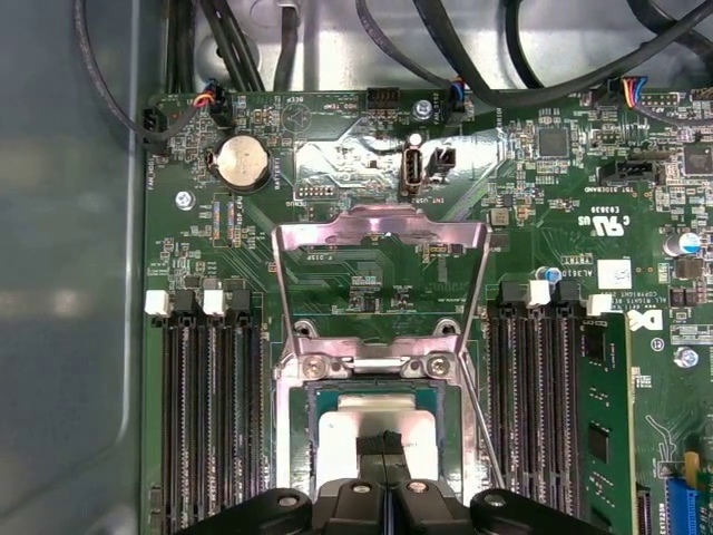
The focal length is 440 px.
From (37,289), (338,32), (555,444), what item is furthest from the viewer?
(338,32)

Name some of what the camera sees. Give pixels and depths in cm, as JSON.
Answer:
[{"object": "motherboard socket", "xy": [299, 418], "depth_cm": 16.8}, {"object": "stick", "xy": [591, 414], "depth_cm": 15.6}, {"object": "cpu", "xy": [340, 428], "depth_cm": 16.1}]

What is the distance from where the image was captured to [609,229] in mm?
173

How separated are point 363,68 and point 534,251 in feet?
0.35

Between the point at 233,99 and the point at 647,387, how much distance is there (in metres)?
0.20

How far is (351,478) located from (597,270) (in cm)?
12.5

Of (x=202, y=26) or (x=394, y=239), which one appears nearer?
(x=394, y=239)

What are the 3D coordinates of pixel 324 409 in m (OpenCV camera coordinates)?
(-0.011, 0.051, 0.163)

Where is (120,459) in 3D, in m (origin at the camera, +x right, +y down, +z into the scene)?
(-0.084, 0.068, 0.158)

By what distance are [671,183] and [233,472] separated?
0.672ft

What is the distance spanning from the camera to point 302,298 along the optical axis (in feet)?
0.56

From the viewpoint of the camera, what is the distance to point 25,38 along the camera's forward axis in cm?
11.6

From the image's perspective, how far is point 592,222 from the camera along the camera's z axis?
0.17 metres

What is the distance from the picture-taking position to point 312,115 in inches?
6.95

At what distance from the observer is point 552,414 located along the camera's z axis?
0.17 metres

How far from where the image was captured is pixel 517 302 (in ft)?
0.52

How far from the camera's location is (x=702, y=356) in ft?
0.56

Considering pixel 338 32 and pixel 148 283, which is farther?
pixel 338 32
